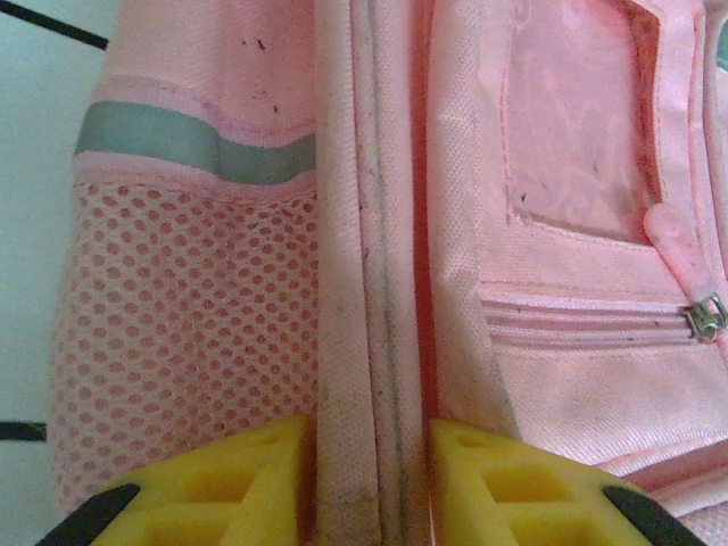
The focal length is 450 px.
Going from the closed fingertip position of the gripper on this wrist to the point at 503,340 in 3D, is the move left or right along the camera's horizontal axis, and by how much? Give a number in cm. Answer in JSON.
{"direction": "right", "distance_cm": 3.0}

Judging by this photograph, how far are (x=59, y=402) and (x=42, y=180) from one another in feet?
0.20

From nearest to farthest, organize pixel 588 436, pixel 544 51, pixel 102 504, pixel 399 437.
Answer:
pixel 102 504 → pixel 399 437 → pixel 588 436 → pixel 544 51

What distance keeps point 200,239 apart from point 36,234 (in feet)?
0.15

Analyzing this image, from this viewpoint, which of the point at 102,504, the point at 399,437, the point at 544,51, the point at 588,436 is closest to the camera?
the point at 102,504

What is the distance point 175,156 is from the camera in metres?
0.09

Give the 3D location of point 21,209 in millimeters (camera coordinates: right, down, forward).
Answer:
(-80, -15, 105)

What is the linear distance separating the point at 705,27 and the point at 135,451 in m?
0.21

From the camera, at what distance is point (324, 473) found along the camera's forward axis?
0.256 ft

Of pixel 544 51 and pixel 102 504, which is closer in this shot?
pixel 102 504

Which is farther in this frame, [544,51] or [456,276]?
[544,51]

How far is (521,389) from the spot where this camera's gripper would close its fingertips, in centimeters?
3.5

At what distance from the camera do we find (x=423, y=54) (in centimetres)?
9.9

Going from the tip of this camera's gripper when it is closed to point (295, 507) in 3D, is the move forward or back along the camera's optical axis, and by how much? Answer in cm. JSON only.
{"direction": "back", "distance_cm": 2.4}

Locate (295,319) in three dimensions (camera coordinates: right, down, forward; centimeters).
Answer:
(-1.4, 0.9, 9.4)

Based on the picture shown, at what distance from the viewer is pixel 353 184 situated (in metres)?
0.09

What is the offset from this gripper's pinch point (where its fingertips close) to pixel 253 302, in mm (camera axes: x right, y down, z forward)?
(-24, -29, 0)

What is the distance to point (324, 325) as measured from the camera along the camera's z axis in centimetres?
8.2

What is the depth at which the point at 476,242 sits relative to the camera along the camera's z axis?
9.3 centimetres

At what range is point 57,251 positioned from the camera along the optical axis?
0.350ft

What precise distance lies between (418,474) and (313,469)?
0.02 m

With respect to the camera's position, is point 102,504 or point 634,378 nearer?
point 102,504

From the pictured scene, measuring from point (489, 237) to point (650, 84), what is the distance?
0.09 m

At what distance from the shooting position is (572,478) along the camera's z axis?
0.216 feet

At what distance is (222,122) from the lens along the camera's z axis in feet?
0.32

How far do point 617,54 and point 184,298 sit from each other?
15.1 centimetres

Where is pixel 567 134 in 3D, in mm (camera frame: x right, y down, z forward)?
(60, -41, 130)
